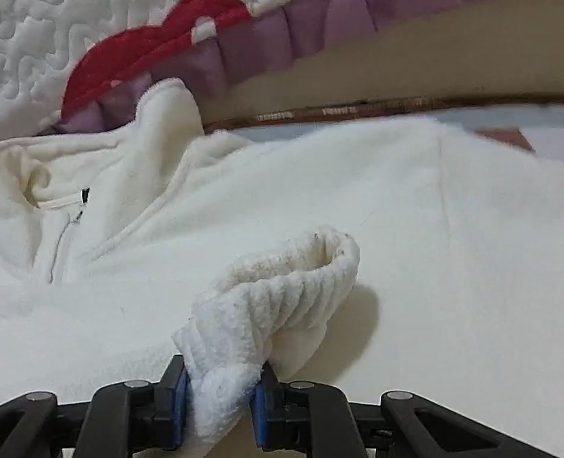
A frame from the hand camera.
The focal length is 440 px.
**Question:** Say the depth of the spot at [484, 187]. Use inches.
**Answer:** Approx. 7.9 in.

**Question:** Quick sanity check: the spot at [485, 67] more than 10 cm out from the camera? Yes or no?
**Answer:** Yes.

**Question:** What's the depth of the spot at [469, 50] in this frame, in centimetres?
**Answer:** Approx. 30.6 cm.

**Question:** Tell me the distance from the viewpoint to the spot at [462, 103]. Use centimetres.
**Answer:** Approx. 33.5 cm.

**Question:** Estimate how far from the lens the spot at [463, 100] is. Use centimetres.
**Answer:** Approx. 33.7 cm.

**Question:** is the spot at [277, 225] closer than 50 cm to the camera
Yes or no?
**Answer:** Yes.

